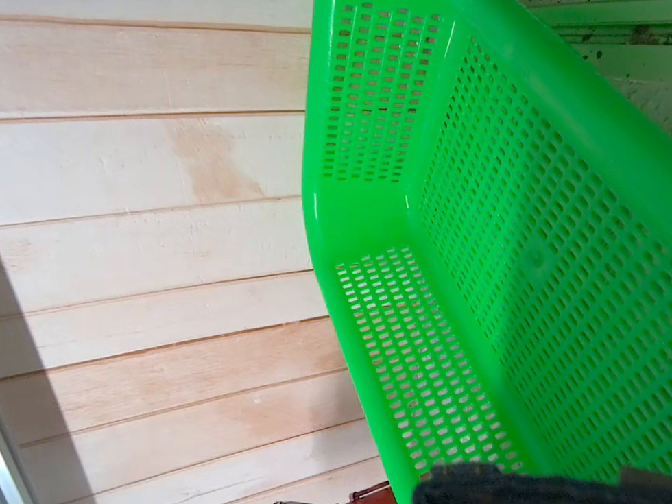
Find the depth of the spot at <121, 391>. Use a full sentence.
The spot at <121, 391> has a depth from the camera of 441 mm.
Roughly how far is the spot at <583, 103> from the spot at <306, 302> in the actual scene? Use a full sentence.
The distance of the spot at <583, 103> from the spot at <306, 302> is about 366 mm.
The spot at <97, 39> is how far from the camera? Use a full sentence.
The camera is separated from the spot at <97, 39> by 352 mm.
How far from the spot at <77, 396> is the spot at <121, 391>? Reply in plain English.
Straight-line distance, the spot at <121, 391> to the spot at <77, 396>: 33 mm.
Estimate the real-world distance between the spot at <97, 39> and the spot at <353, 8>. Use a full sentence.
The 3D distance between the spot at <97, 39> and the spot at <353, 8> comes to 174 mm.
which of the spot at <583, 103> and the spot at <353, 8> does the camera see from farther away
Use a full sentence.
Between the spot at <583, 103> and the spot at <353, 8>, the one lying at greater depth is the spot at <353, 8>.
